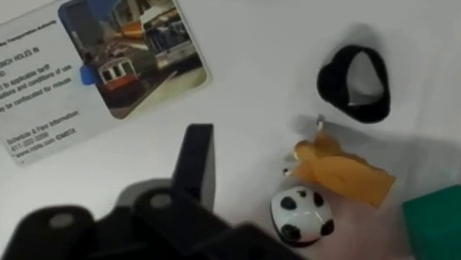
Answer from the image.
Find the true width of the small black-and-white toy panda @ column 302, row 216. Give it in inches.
0.9 in
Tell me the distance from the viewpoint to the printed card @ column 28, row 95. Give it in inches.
8.6 in
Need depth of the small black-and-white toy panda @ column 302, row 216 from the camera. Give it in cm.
22.6 cm
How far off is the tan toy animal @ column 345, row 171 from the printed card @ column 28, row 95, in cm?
12.9 cm
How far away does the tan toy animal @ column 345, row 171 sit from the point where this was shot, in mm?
228 mm
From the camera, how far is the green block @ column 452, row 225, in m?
0.230 m
